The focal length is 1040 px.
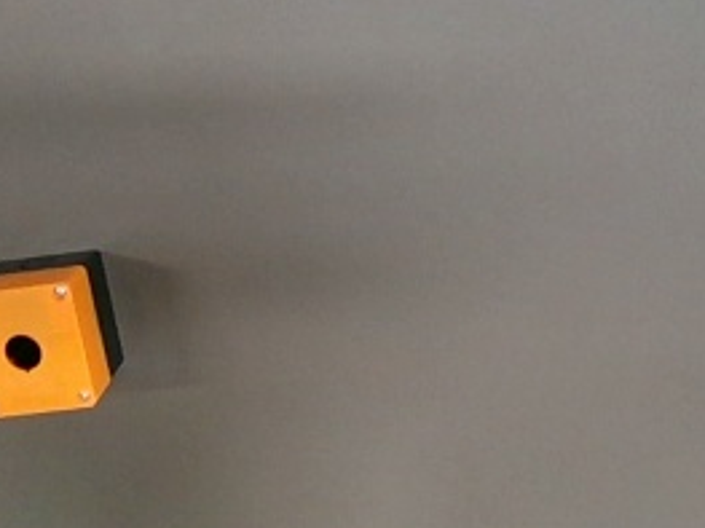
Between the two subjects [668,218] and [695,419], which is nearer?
[668,218]

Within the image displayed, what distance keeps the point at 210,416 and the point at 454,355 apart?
6.47 inches

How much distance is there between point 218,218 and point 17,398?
6.21 inches

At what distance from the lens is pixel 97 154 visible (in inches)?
24.94

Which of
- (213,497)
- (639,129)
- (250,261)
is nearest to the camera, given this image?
(639,129)

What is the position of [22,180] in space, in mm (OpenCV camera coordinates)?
(-203, -52, 642)

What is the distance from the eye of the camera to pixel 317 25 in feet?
1.968

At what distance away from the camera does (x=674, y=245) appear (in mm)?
630

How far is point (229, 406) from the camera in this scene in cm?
68.4

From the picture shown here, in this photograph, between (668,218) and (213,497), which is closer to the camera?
(668,218)

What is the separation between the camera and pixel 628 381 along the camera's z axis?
0.661 meters

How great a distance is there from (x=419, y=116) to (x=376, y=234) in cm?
7.8

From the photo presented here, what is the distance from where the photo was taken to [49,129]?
0.630m

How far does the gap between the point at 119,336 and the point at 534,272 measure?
10.48 inches

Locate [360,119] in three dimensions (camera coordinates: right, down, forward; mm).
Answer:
(5, -87, 617)

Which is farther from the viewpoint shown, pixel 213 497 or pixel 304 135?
pixel 213 497

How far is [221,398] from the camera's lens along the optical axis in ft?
2.238

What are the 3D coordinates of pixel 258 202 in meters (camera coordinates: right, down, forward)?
(-0.057, -0.038, 0.637)

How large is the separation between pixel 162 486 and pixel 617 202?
352mm

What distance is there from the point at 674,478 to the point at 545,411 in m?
0.098

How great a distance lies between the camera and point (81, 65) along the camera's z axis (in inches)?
24.25

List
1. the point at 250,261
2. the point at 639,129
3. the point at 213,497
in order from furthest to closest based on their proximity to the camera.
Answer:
the point at 213,497, the point at 250,261, the point at 639,129

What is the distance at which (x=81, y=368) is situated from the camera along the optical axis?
609 mm
